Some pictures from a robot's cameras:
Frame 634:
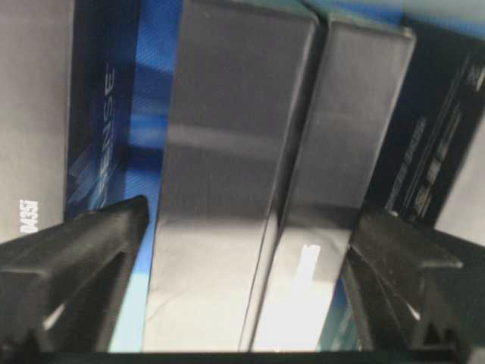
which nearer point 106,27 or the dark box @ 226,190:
The dark box @ 226,190.
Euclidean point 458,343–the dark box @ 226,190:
7 centimeters.
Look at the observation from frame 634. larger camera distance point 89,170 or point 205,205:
Point 89,170.
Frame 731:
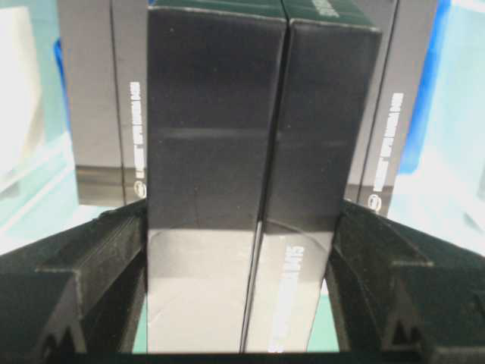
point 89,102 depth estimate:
29 centimeters.
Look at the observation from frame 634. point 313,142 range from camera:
12 centimeters.
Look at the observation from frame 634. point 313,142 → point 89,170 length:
7 centimeters.
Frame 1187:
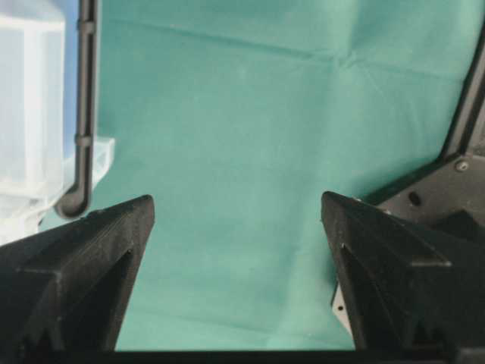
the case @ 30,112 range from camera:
20 centimeters.
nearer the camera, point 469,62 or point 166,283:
Point 469,62.
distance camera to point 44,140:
21 centimeters.
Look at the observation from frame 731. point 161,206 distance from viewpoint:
13 centimeters.
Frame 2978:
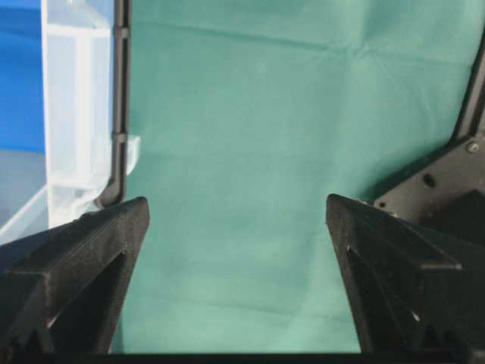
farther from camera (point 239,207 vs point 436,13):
Point 239,207.
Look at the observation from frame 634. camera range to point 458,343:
8 centimeters.
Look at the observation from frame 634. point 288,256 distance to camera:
14 centimeters.
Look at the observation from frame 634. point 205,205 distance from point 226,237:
1 centimeter.
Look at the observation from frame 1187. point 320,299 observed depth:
42 centimeters.
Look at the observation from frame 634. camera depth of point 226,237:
14 centimeters.
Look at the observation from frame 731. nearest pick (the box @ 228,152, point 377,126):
The box @ 228,152.
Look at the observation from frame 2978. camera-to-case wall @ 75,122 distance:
22 centimeters.
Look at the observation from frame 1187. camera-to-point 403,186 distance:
37 centimeters.
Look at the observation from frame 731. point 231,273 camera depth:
14 centimeters.
